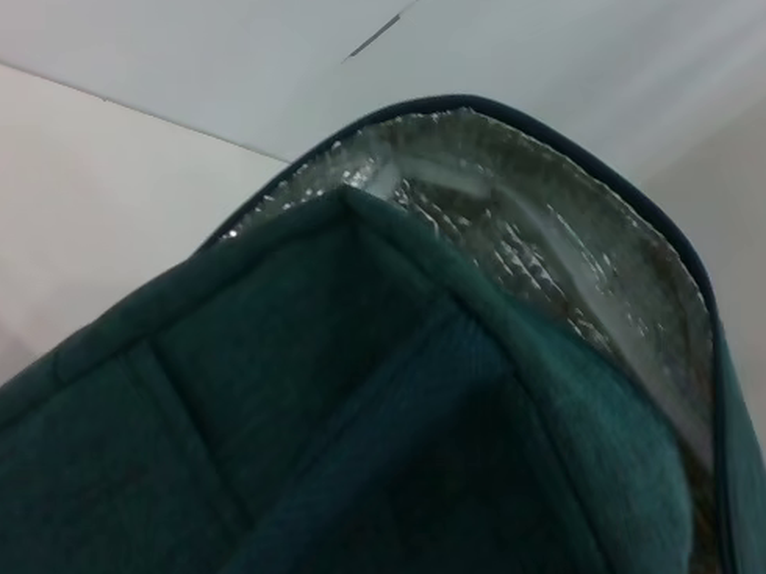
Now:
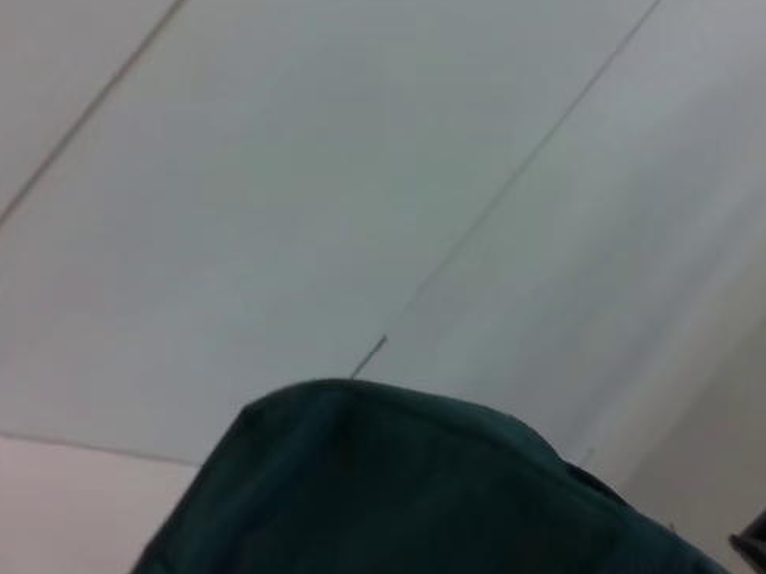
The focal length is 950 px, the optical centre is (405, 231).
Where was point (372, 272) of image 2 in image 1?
out of view
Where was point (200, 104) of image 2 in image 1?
out of view
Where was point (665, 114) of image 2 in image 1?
out of view
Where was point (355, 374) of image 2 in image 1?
[356, 51]
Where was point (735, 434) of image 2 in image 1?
[724, 192]
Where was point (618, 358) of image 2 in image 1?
[639, 94]
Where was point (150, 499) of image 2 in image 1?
[89, 145]
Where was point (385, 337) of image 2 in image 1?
[400, 13]
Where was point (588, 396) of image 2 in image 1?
[595, 127]
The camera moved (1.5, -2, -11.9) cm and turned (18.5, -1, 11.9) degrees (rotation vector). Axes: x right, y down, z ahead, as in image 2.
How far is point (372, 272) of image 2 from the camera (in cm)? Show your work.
Match in image 1: out of view, so can't triangulate
Depth ~ 68.2 cm
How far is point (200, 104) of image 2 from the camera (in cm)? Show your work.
Match in image 1: out of view, so can't triangulate
Depth ~ 47.9 cm
